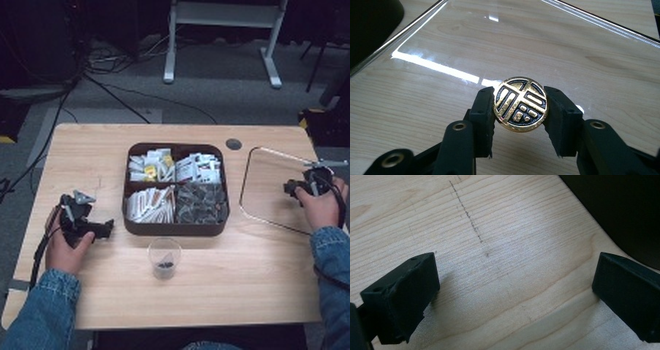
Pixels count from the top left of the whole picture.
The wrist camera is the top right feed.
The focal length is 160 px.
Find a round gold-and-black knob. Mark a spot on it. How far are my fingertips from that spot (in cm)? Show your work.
Where the fingertips would meet: at (517, 96), depth ≈ 11.2 cm
Round gold-and-black knob: at (519, 104), depth ≈ 8.5 cm
Forward = object depth - fingertip depth = 8.5 - 11.2 = -2.7 cm
Right of the fingertips ≈ -0.1 cm
Down from the fingertips ≈ 0.3 cm
Straight-line distance = sqrt(forward^2 + right^2 + down^2) = sqrt((-2.7)^2 + (-0.1)^2 + 0.3^2) = 2.7 cm
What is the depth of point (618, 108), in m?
0.147
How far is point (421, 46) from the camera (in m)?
0.187
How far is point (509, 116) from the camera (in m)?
0.083
